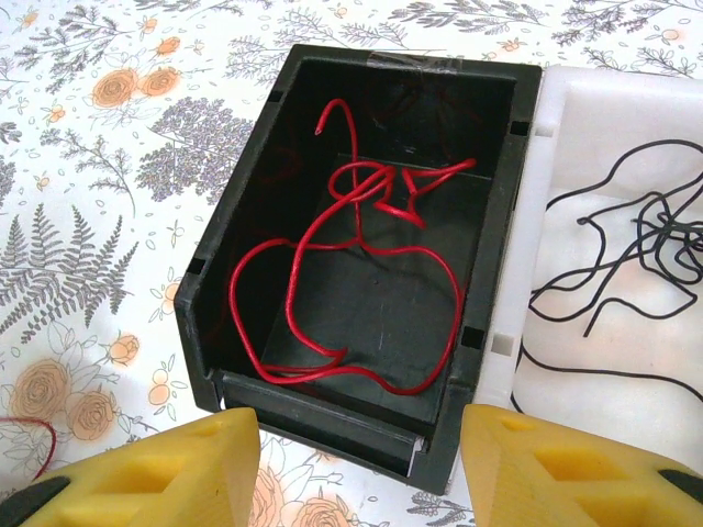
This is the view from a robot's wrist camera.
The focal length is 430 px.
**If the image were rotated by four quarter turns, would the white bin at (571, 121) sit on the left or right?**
right

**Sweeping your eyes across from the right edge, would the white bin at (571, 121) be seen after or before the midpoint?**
before

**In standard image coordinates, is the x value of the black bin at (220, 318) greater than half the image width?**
no

